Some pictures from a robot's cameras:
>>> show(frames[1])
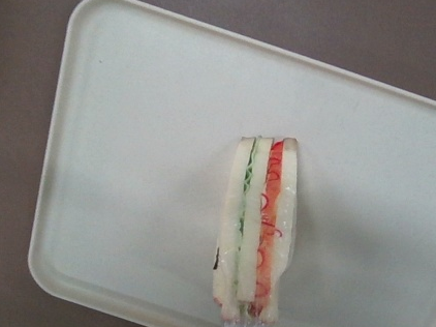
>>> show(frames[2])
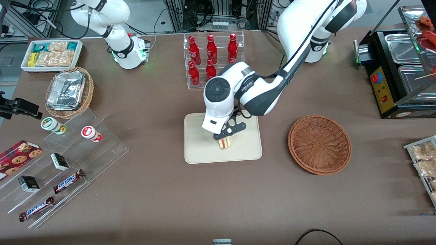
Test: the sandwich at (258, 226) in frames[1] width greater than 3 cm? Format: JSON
{"answer": true}
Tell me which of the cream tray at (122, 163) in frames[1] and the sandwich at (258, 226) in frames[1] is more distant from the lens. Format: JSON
{"answer": "cream tray"}
